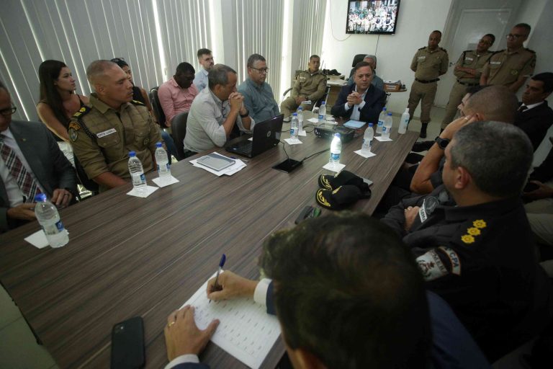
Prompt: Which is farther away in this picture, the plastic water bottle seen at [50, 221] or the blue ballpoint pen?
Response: the plastic water bottle

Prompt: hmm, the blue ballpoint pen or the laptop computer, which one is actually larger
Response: the laptop computer

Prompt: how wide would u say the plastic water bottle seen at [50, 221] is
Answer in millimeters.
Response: 68 millimetres

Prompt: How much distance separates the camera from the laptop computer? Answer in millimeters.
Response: 1658 millimetres

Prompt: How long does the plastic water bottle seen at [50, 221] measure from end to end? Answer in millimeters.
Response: 195 millimetres

